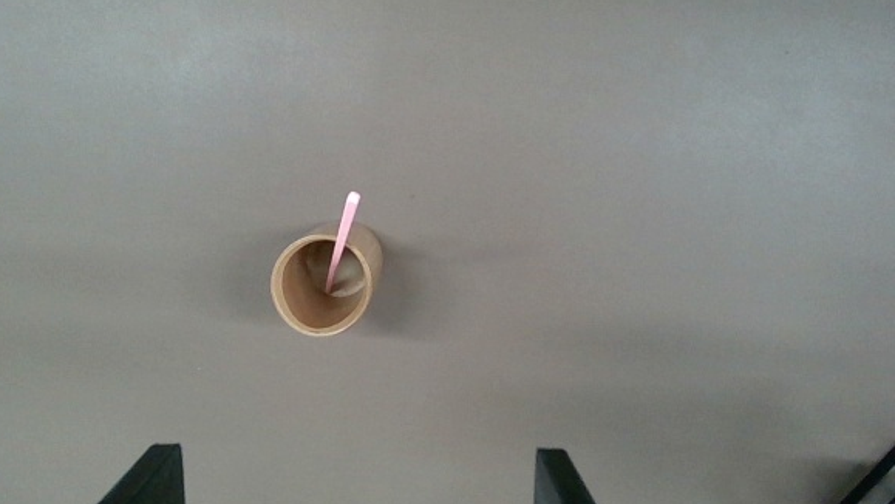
If depth keying removed only the more distant of the brown cup at pixel [320, 285] and the chopstick at pixel [350, 212], would the chopstick at pixel [350, 212] stay in the picture?
yes
If the camera were focused on the chopstick at pixel [350, 212], would switching to the brown cup at pixel [320, 285] mean focusing farther away?
yes
